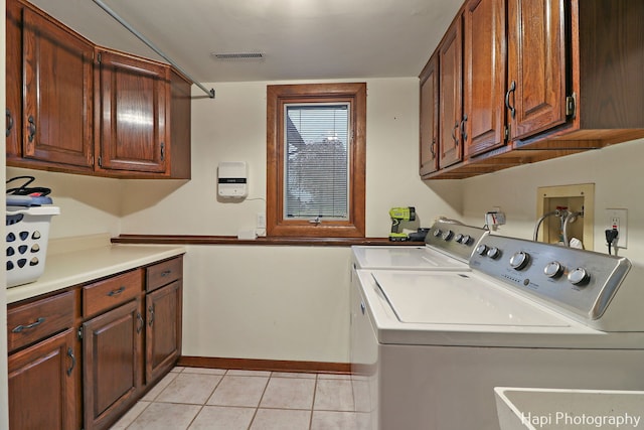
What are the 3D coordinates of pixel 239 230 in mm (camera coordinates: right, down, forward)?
(-646, 119, 2475)

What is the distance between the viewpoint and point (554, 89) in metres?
0.90

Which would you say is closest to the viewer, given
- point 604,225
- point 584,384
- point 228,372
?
point 584,384

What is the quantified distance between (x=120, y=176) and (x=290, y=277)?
1.43 m

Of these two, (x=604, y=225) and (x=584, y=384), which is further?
(x=604, y=225)

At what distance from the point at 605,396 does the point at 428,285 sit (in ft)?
2.03

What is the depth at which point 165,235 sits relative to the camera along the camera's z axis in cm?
255

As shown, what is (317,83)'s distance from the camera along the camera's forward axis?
8.09ft

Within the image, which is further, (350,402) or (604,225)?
(350,402)

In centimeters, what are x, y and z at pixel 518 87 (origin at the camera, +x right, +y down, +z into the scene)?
(68, -44, 109)

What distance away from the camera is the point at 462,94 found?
156 centimetres

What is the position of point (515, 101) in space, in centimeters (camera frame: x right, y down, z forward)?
(68, -40, 111)

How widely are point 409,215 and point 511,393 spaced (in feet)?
6.01

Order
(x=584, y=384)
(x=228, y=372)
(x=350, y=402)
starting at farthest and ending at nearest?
(x=228, y=372) > (x=350, y=402) > (x=584, y=384)

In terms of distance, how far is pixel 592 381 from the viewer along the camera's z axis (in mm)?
765

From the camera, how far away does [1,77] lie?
0.94m

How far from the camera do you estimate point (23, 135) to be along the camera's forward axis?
4.72 ft

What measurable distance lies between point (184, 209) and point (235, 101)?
970 millimetres

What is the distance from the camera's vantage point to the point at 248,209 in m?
2.52

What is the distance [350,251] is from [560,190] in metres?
1.33

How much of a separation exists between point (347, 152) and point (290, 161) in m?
0.47

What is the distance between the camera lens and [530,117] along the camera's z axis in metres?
1.02

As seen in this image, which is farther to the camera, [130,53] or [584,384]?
[130,53]
